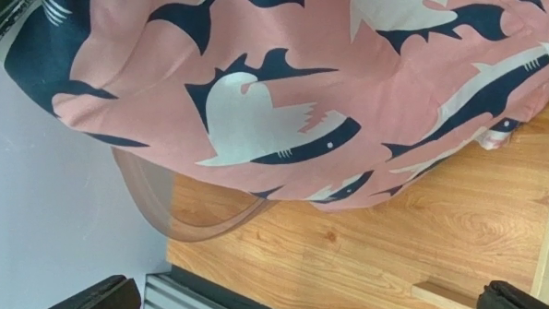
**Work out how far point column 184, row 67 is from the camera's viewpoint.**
Around 30.0 cm.

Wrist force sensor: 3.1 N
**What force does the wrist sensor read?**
The wrist force sensor reads 3.1 N.

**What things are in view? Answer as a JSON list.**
["pink shark-print fabric", "see-through curved edge", "wood-grain surface", "pale wooden piece", "ridged grey strip", "dark gripper tips"]

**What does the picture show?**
A pink cloth with a navy and white shark print hangs over a wood-grain surface, next to a see-through curved edge, with dark gripper tips at the bottom corners.

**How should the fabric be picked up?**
Pinch a fold of the soft cloth and lift it slowly so it doesn't snag.

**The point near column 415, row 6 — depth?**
Around 34.2 cm.

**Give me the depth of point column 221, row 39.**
Around 30.0 cm.

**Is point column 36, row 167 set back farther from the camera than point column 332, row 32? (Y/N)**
Y.

